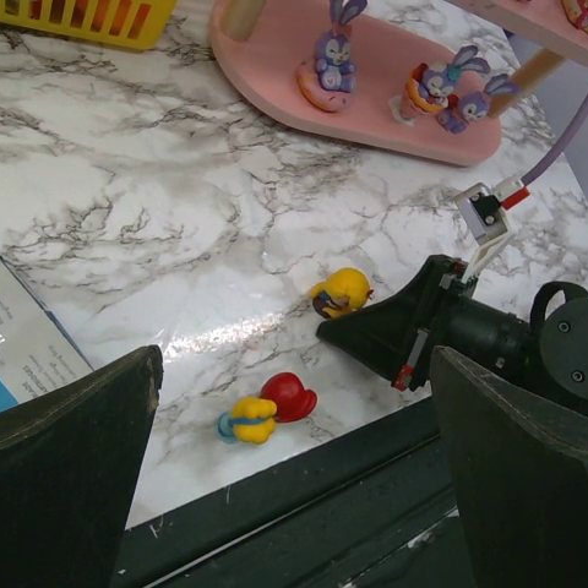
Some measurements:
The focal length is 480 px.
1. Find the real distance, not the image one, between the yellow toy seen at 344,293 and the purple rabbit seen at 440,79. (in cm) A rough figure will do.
It comes to 25 cm.
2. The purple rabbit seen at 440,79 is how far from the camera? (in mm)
471 mm, roughly.
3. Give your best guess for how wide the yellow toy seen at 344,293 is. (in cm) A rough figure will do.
It's about 4 cm across.
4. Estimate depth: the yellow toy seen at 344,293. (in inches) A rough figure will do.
I'd say 15 in.
